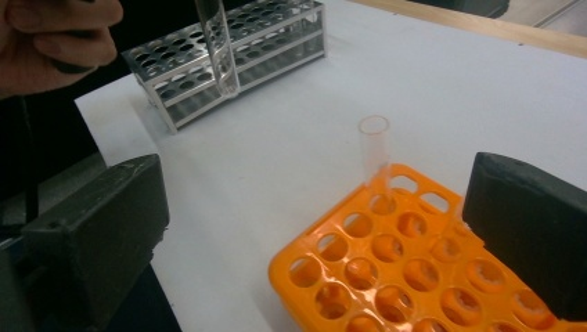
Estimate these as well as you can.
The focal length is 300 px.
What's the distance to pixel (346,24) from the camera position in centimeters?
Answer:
50.8
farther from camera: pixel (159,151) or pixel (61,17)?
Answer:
pixel (159,151)
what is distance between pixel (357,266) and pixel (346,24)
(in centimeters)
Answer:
45.2
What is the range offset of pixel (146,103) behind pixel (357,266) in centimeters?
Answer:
25.0
